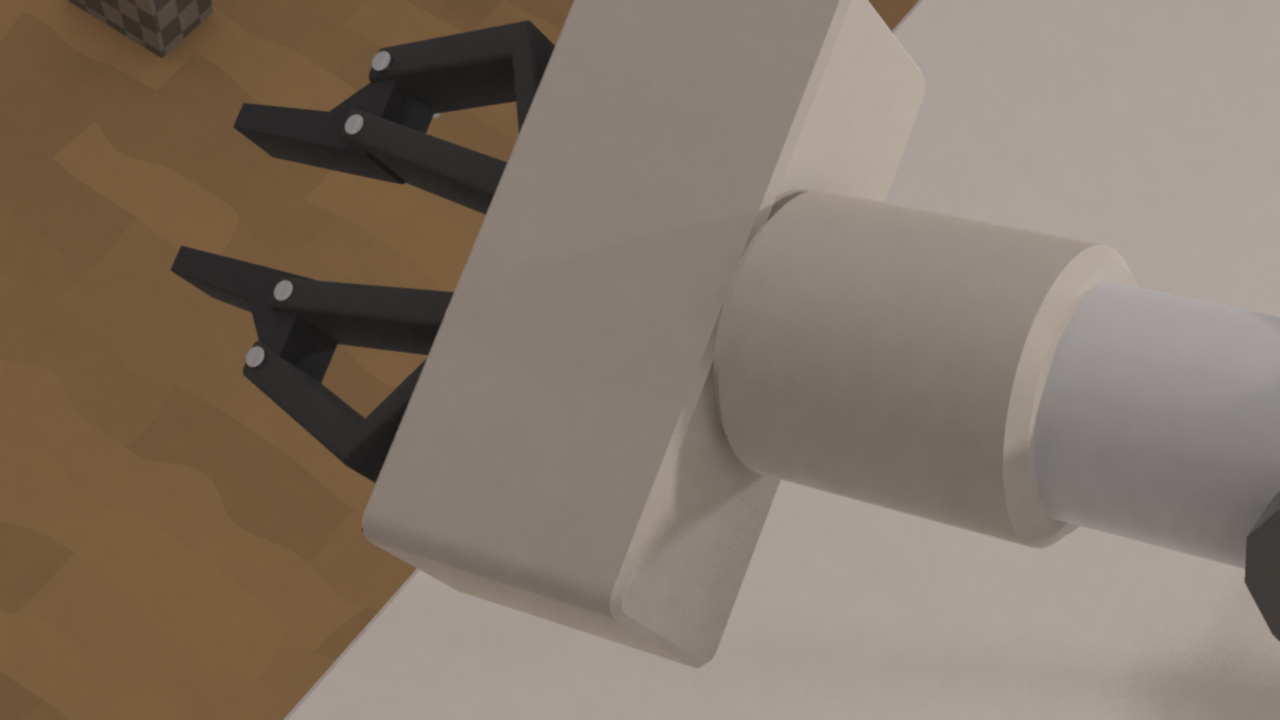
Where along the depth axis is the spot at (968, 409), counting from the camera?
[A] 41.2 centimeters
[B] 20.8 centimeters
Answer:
A
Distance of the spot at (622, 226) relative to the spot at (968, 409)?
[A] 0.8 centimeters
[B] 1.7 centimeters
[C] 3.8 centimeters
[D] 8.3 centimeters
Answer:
D
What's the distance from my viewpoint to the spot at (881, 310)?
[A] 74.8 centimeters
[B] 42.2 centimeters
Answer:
B
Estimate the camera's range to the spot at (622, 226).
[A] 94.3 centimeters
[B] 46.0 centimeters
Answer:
B
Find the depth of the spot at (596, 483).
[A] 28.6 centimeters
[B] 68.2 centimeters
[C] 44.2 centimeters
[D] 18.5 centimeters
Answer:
C
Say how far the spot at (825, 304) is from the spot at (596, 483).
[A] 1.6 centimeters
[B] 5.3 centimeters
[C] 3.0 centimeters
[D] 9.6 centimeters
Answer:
B
